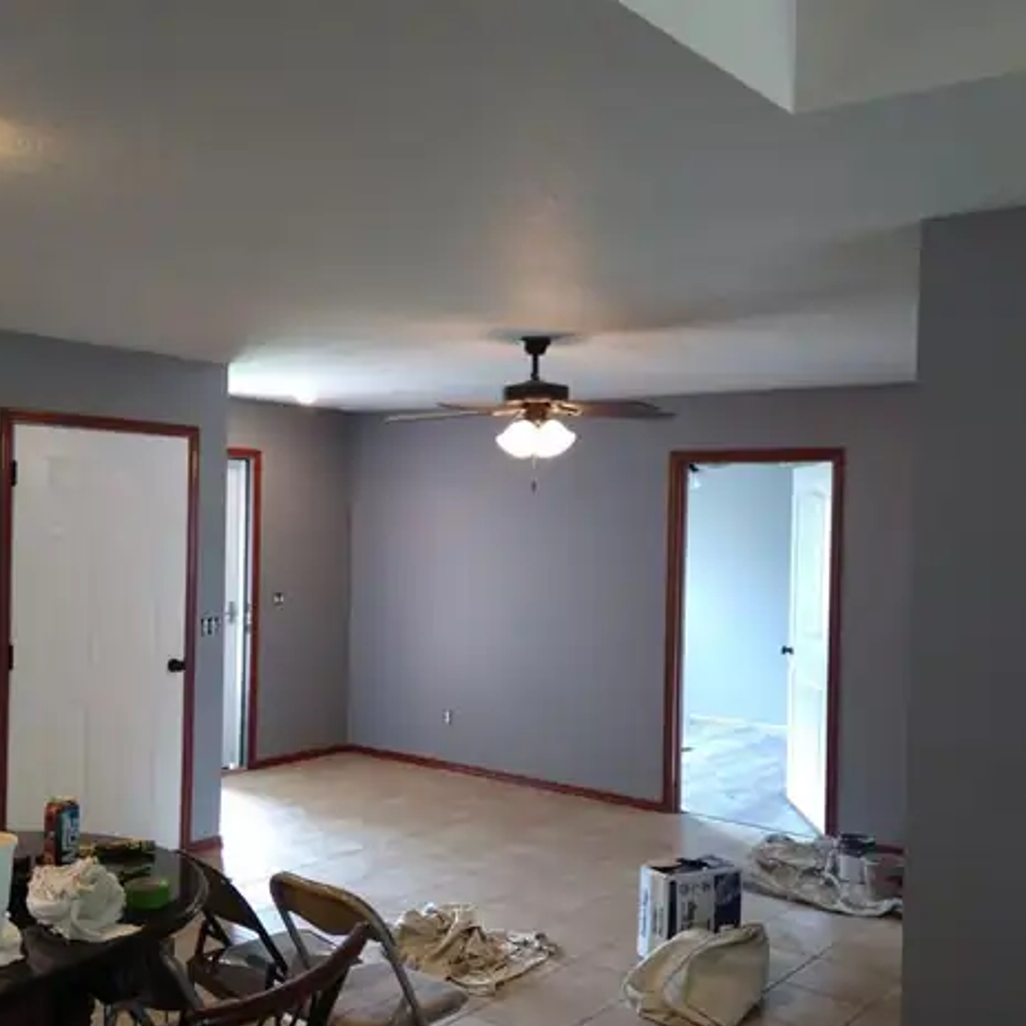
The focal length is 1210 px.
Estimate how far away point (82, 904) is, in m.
2.277
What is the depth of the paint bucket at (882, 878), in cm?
545.7
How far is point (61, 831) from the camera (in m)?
2.629
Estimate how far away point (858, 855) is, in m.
5.504
